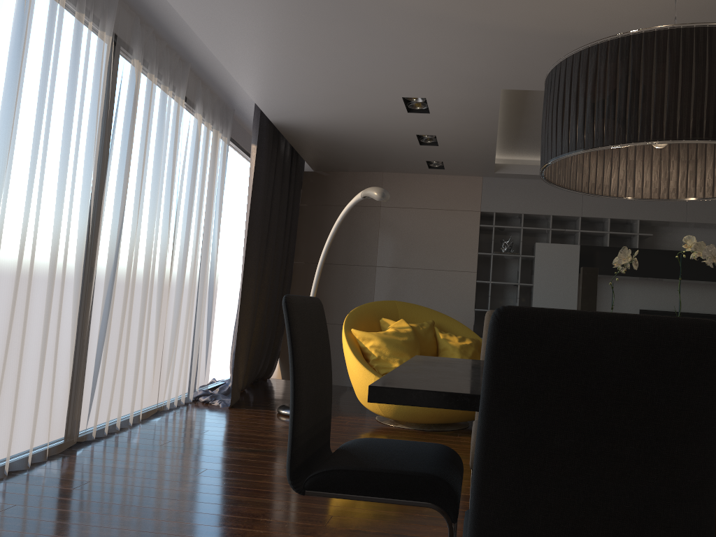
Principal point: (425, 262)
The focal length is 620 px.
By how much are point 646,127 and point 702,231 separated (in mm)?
6166

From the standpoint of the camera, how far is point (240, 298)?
17.3ft

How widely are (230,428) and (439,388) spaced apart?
337 centimetres

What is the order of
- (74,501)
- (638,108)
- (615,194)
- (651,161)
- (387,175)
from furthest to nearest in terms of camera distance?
(387,175), (74,501), (615,194), (651,161), (638,108)

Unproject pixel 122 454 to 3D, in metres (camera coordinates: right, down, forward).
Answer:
(-1.74, 1.10, 3.51)

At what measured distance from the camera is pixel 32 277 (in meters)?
3.12

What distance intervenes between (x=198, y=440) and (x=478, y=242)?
392 centimetres

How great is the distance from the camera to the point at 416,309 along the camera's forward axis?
19.0 feet

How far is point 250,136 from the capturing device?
6.65m

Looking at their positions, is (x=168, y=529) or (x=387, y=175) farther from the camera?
(x=387, y=175)

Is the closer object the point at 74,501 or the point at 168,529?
the point at 168,529

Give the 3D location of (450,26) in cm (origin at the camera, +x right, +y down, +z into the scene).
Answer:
(14, -129, 338)

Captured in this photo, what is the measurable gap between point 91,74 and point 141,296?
151cm

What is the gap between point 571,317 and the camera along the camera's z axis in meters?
0.98

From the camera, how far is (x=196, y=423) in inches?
177

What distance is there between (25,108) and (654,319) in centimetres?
313

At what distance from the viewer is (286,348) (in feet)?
23.9

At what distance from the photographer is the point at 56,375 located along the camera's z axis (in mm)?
3357

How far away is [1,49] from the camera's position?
2757 mm

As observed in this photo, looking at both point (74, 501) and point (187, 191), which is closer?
point (74, 501)

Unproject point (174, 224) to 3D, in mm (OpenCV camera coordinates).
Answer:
(-1928, -289, 4722)

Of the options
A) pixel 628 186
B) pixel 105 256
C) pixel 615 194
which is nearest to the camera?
pixel 628 186

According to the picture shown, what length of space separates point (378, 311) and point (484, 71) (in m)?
2.42
